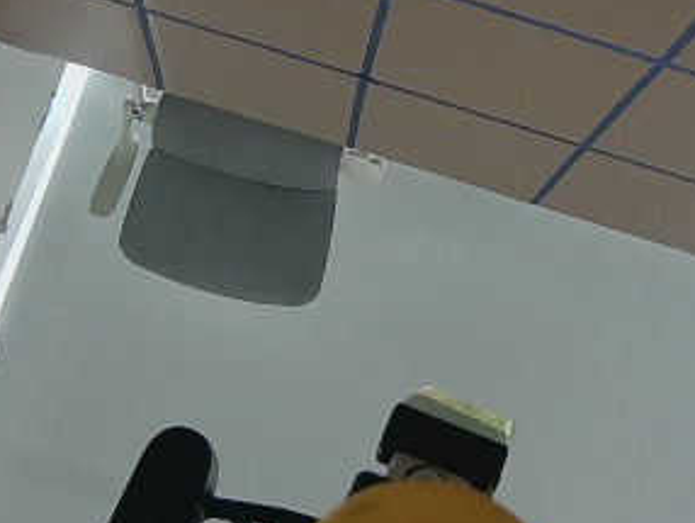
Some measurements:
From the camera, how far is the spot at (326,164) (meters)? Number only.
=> 2.14
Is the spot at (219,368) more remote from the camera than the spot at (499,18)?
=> yes
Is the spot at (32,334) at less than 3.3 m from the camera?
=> yes
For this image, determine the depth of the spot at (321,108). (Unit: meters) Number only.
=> 1.28
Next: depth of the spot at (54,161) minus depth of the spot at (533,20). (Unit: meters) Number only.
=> 1.50
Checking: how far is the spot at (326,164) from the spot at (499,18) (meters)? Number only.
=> 1.22
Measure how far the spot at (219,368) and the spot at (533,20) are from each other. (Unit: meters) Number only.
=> 1.56
